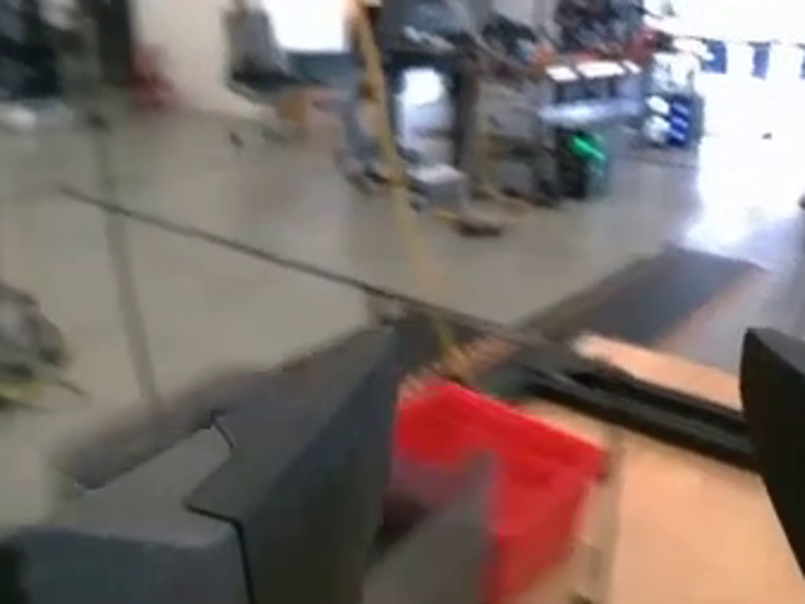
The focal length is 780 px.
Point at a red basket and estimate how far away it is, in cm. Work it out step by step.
Pixel: (458, 427)
Edge pixels: (461, 387), (562, 558)
Size in pixels = sqrt((562 - 461)^2 + (558 - 387)^2) = 199 px
True size: about 14.6 cm
Distance = focal length * true size / size in pixels = 780 * 14.6 / 199 = 57.2 cm
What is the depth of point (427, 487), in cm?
42.3
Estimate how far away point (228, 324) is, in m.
3.282
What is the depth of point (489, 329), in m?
3.341
